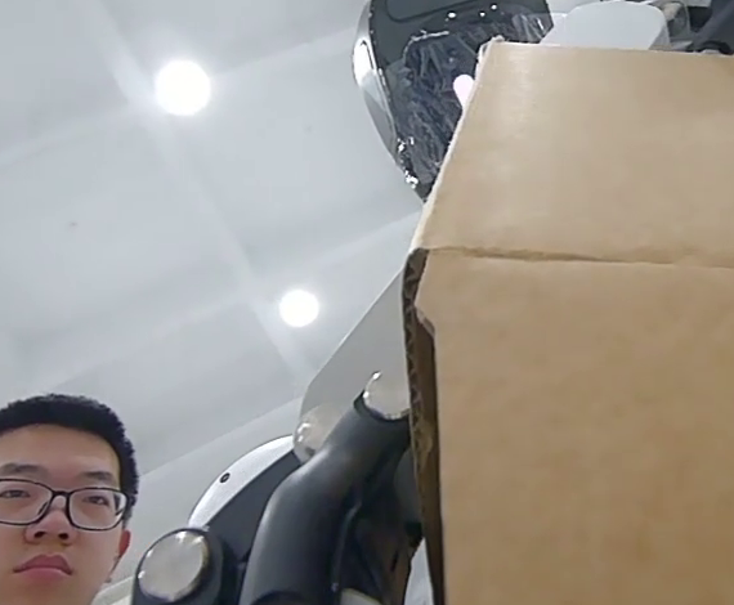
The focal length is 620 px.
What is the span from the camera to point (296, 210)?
4507mm

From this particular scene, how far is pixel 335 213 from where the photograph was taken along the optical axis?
455.6 centimetres

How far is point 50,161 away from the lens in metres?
4.05

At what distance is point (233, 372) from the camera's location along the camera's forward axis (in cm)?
504.9

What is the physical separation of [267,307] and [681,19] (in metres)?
4.76

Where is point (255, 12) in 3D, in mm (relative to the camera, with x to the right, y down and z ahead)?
(-704, -1742, 3840)

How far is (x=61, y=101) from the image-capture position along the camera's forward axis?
3.86 meters

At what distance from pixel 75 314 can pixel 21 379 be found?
57.9 cm

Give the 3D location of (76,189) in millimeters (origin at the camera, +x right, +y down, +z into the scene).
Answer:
(-1740, -687, 4169)

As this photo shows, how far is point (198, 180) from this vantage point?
14.040 ft

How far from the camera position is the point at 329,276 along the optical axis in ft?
15.73

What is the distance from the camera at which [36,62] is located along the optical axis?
373.7 cm

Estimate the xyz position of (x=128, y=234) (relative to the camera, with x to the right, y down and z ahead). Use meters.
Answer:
(-1.515, -0.437, 4.377)

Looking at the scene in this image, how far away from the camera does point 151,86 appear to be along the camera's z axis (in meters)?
3.94
